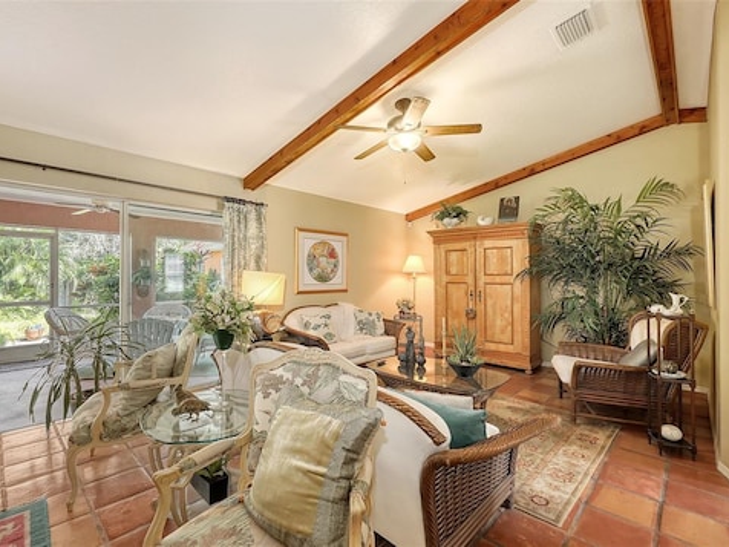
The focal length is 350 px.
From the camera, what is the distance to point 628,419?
301 cm

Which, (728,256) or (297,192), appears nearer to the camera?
(728,256)

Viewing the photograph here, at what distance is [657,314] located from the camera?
2479 millimetres

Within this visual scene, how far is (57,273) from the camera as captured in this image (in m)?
5.53

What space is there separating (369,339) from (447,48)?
10.8 feet

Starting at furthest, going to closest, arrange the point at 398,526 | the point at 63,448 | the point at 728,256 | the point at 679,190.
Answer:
the point at 679,190
the point at 63,448
the point at 728,256
the point at 398,526

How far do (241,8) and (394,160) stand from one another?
2547mm

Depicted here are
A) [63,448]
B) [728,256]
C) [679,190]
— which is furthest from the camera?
[679,190]

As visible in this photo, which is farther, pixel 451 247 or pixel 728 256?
pixel 451 247

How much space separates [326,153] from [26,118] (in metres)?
2.53

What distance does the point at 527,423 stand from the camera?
5.32ft

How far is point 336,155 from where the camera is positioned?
403 centimetres

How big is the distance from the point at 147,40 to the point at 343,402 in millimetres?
2472

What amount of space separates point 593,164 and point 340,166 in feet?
10.8

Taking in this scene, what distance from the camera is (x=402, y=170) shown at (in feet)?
15.3

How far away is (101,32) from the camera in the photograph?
6.86ft

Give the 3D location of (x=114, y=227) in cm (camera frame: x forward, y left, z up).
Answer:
(540, 386, 71)

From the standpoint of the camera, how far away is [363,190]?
506 centimetres

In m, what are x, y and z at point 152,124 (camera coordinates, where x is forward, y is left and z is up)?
(3.01, 1.82, 1.28)

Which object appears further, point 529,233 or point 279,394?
point 529,233

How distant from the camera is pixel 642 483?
2112mm

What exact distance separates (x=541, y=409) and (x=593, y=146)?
3338 mm

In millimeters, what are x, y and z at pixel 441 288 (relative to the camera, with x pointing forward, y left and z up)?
(5278, -1184, -234)
